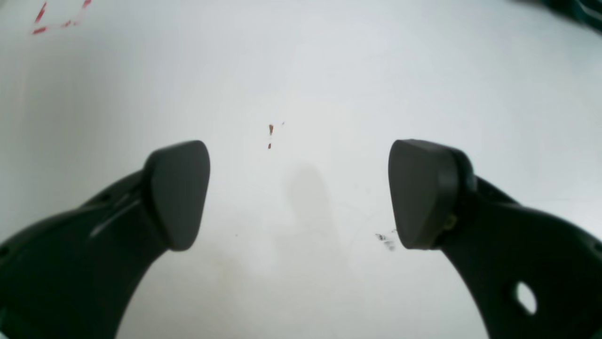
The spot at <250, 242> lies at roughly 18.2 centimetres from the camera.
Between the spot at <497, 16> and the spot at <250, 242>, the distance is 29.7 centimetres.
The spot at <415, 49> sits 23.2 centimetres from the camera.
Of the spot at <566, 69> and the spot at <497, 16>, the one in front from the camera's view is the spot at <566, 69>.
